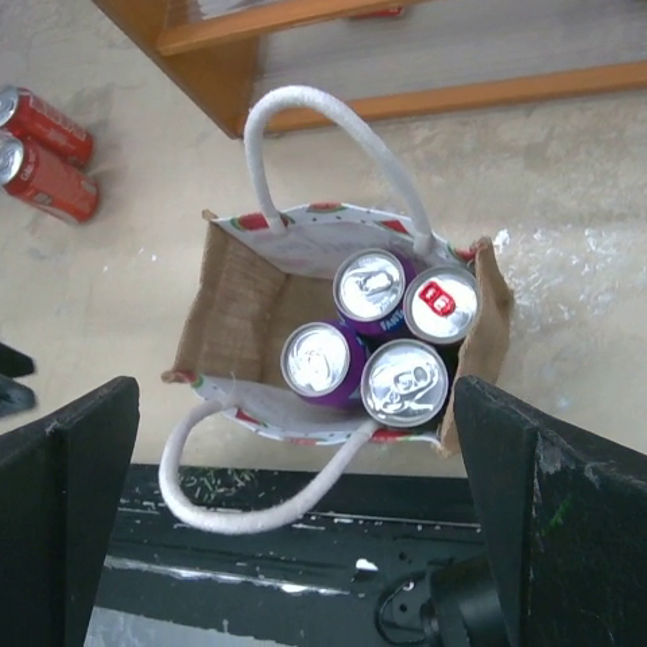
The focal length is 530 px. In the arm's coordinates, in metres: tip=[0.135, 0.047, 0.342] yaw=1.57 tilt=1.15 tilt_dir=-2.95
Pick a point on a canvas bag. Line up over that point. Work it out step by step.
Canvas bag: pixel (271, 262)
Where the gripper would land: (422, 417)
Error right in the image ~ -0.147 m
Error up in the image ~ 0.150 m
Image right, in the arm's axes = (cos(yaw), sin(yaw)) = (cos(1.57), sin(1.57)) = (0.001, 1.000)
Image up, in the arm's axes = (-sin(yaw), cos(yaw)) = (-1.000, 0.001)
Move = error right * image right + error up * image up = -0.147 * (0.001, 1.000) + 0.150 * (-1.000, 0.001) = (-0.150, -0.147) m
Target = tip + move = (0.135, 0.047) + (-0.150, -0.147) = (-0.015, -0.100) m
Length of the move = sqrt((-0.150)**2 + (-0.147)**2) = 0.210 m
Lined up to begin with (within 0.02 m)? 0.210 >= 0.02, so no
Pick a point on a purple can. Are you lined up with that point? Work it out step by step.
Purple can: pixel (325, 356)
Where the gripper would land: (422, 417)
Error right in the image ~ -0.073 m
Error up in the image ~ 0.048 m
Image right, in the arm's axes = (cos(yaw), sin(yaw)) = (cos(1.57), sin(1.57)) = (0.001, 1.000)
Image up, in the arm's axes = (-sin(yaw), cos(yaw)) = (-1.000, 0.001)
Move = error right * image right + error up * image up = -0.073 * (0.001, 1.000) + 0.048 * (-1.000, 0.001) = (-0.048, -0.073) m
Target = tip + move = (0.135, 0.047) + (-0.048, -0.073) = (0.087, -0.026) m
Length of the move = sqrt((-0.048)**2 + (-0.073)**2) = 0.087 m
Lined up (within 0.02 m)? 0.087 >= 0.02, so no
